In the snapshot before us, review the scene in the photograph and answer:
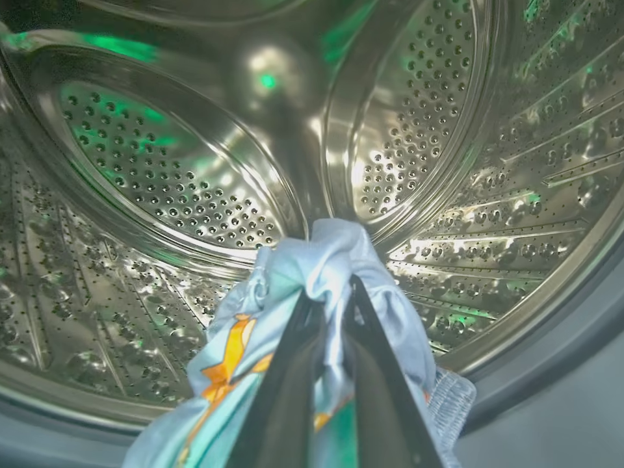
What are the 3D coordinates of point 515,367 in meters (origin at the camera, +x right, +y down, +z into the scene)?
(0.103, 0.069, 0.154)

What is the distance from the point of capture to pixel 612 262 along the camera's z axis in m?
0.129

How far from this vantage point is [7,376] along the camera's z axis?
0.164 meters

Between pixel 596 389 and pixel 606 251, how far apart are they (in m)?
0.061

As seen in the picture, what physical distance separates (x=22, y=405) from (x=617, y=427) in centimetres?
25.7

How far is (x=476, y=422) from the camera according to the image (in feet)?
0.510

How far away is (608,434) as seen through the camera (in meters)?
0.108

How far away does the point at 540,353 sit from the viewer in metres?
0.147

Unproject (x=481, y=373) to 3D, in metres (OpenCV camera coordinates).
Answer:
(0.092, 0.077, 0.167)

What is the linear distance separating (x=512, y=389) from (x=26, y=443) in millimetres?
226

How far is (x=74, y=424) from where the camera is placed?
6.59 inches

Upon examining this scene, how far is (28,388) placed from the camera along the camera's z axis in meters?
0.166

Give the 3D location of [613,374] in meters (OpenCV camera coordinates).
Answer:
(0.121, 0.057, 0.115)

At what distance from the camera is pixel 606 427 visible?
0.109m

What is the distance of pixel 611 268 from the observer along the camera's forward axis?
13.0cm
